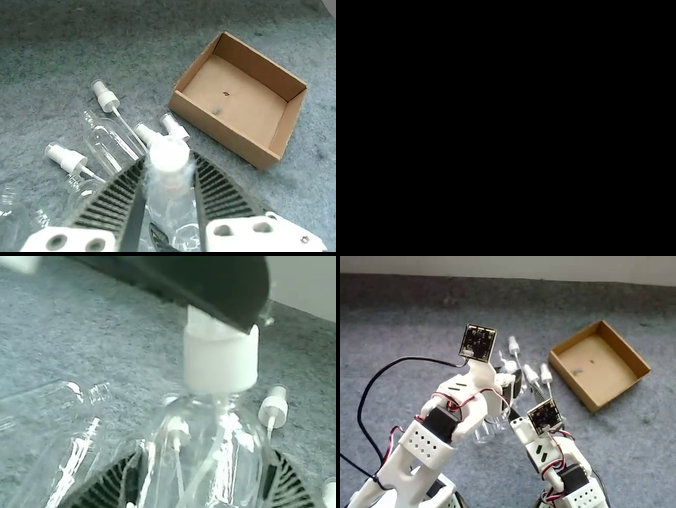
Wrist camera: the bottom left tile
In this picture, how far from the camera is the spot at pixel (x=147, y=502) in cm?

11.3 centimeters

What distance separates the spot at pixel (x=281, y=377) from the camera in cm?

32.6 centimeters

So how far away from us is the spot at pixel (x=178, y=483) in this picture in cm?

10.7 centimeters

What's the camera depth reading for the spot at pixel (x=276, y=411) in cm?

26.3 centimeters

